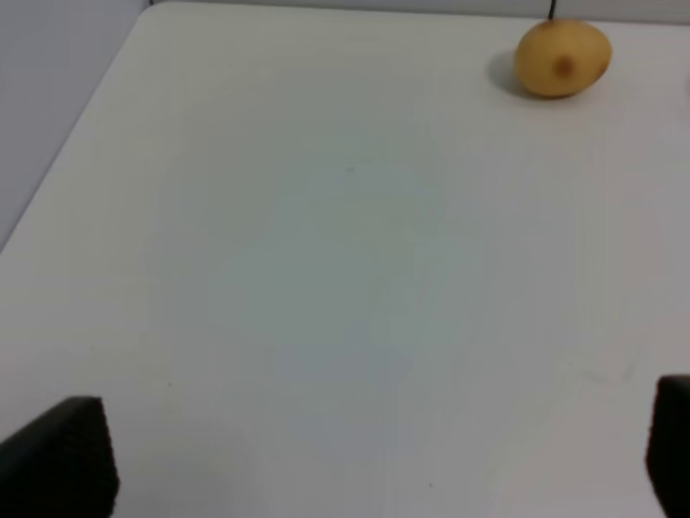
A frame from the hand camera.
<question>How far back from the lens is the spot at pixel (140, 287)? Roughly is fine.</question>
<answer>About 41cm</answer>
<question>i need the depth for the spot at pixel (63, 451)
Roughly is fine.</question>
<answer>About 10cm</answer>
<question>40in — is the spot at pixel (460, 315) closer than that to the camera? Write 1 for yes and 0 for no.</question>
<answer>1</answer>
